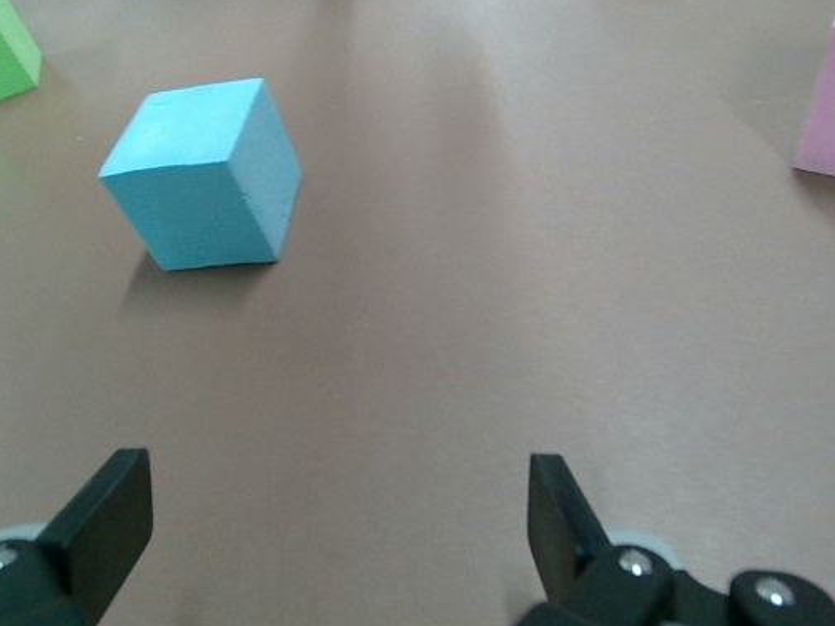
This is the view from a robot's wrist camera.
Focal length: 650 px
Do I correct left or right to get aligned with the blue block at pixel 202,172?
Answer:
left
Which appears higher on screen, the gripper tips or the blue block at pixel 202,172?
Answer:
the blue block at pixel 202,172
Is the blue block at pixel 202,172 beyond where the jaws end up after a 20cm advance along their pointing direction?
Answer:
no
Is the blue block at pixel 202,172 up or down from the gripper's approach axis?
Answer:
up
